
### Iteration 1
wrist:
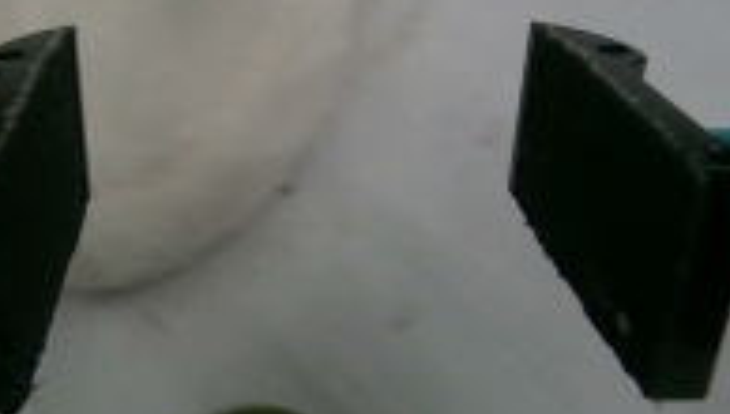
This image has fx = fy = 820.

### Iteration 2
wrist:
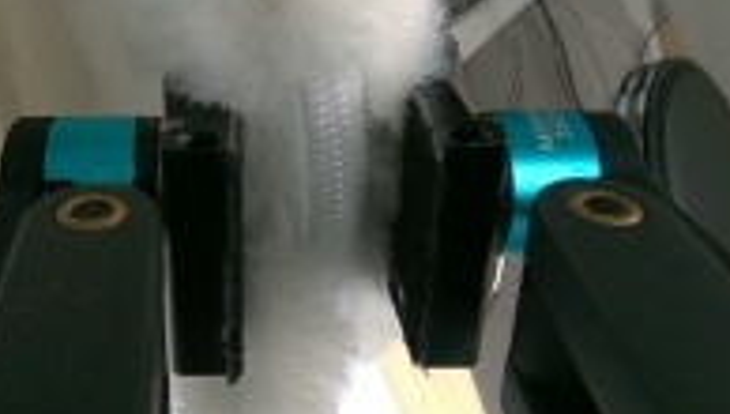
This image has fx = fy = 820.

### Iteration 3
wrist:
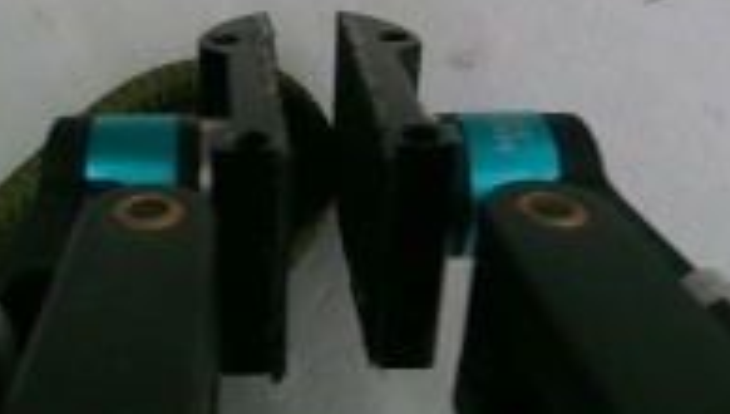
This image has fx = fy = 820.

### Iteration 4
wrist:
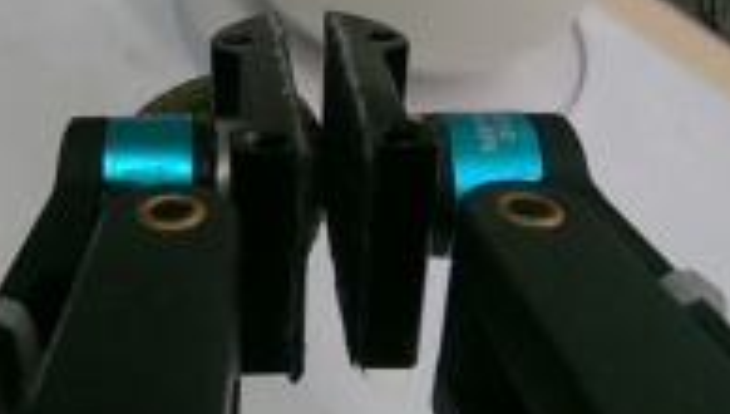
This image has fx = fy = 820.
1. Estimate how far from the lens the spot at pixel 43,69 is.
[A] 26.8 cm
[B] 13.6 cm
A
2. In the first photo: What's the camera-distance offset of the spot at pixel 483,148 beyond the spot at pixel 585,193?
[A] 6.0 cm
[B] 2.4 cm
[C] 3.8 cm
A
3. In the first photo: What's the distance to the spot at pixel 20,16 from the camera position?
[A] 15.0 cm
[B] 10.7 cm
A
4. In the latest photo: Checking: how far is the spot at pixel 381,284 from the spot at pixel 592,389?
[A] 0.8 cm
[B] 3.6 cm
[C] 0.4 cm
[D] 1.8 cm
B
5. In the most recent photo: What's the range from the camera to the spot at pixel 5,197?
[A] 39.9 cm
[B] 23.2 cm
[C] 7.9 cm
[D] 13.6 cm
B
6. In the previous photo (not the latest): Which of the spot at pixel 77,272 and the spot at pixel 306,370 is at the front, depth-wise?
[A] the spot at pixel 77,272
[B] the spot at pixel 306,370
A
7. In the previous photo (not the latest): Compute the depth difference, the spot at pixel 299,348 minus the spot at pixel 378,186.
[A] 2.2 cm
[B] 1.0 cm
A
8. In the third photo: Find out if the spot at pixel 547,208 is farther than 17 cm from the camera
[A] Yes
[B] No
B
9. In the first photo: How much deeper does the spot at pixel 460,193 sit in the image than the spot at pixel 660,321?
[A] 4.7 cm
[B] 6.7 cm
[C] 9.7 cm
B
